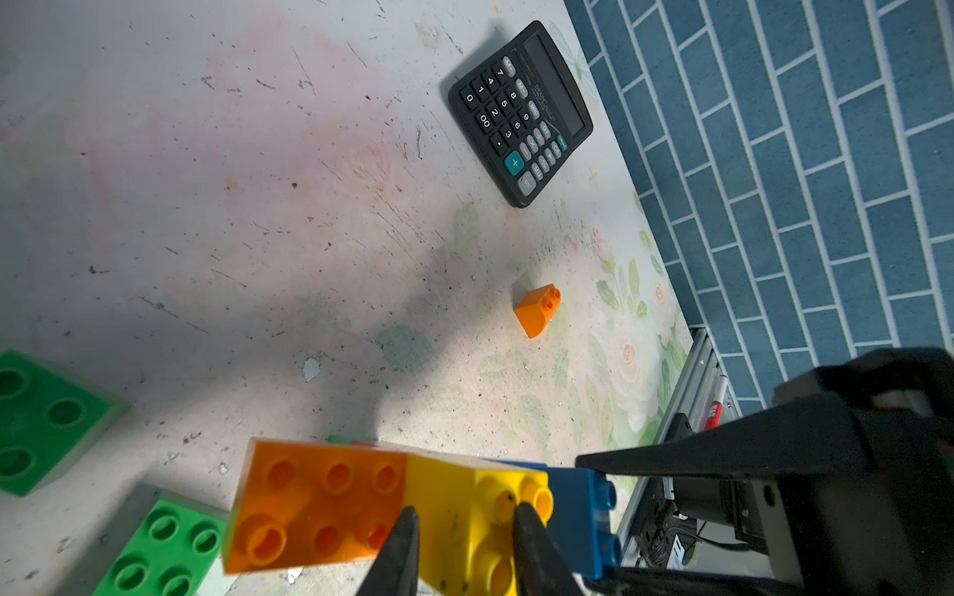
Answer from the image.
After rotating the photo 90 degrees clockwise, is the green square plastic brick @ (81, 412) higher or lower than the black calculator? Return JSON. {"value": "higher"}
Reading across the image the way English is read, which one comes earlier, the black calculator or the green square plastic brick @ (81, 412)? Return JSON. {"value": "the green square plastic brick"}
